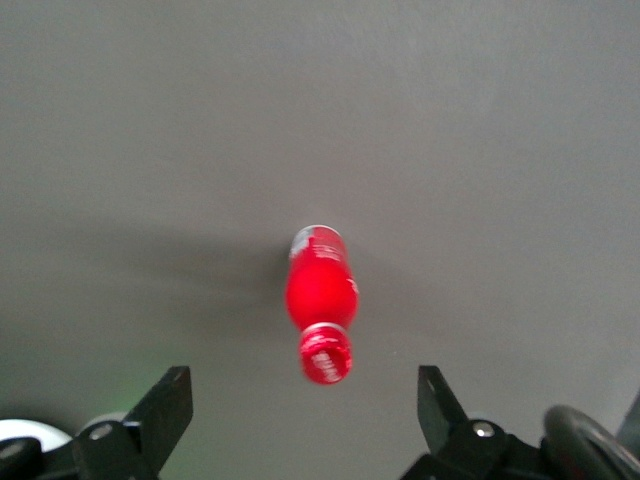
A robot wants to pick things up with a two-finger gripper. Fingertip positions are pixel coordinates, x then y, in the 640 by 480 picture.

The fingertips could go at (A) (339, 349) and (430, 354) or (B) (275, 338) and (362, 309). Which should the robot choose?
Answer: B

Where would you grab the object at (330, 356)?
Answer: [[276, 318], [371, 331]]

